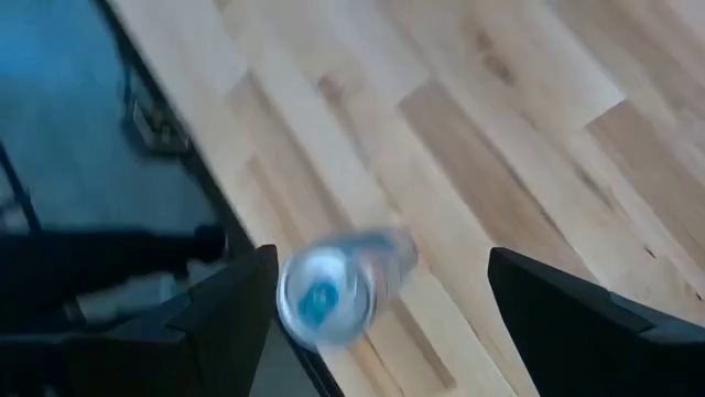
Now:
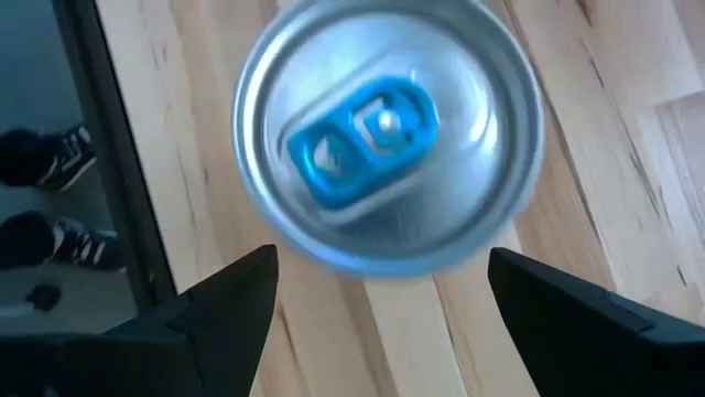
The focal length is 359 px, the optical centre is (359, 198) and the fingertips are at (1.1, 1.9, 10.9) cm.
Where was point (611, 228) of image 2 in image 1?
[575, 232]
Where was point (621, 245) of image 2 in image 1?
[588, 242]
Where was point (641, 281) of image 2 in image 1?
[614, 264]
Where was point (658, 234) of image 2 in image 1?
[618, 225]
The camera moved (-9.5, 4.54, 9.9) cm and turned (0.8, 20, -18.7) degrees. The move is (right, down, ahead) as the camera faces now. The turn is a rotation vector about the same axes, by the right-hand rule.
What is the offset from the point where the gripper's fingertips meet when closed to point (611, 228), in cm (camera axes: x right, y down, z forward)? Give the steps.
Same point in image 1: (575, 232)
Lens distortion: small
Without the rotation = (575, 232) rotated by (-0.8, -20, 18.7) degrees = (412, 273)
Parallax in x = 412 - 611 = -199 px
Pixels from centre = 412 - 359 = 53 px
Depth = (focal length * move right - pixels from centre * move ahead) / parallax = (359 * (-9.5) - 53 * 9.9) / (-199) = (-3410.5 - 524.7) / (-199) = -3935.2 / (-199) = 19.8 cm
Right of the camera: about 14.1 cm
Down from the camera: about 1.7 cm
From the fingertips = (right, down, depth) - fingertips = (14.1, 1.7, 19.8) - (1.1, 1.9, 10.9) = (13.0, -0.2, 8.9) cm
Between the fingers? no
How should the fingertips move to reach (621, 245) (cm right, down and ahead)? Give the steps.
Same point in image 1: (588, 242)
Lens distortion: small
Without the rotation = (588, 242) rotated by (-0.8, -20, 18.7) degrees = (419, 284)
Parallax in x = 419 - 621 = -202 px
Pixels from centre = 419 - 359 = 60 px
Depth = (focal length * move right - pixels from centre * move ahead) / parallax = (359 * (-9.5) - 60 * 9.9) / (-202) = (-3410.5 - 594) / (-202) = -4004.5 / (-202) = 19.8 cm
Right of the camera: about 14.6 cm
Down from the camera: about 2.6 cm
From the fingertips = (right, down, depth) - fingertips = (14.6, 2.6, 19.8) - (1.1, 1.9, 10.9) = (13.5, 0.7, 8.9) cm
Between the fingers? no
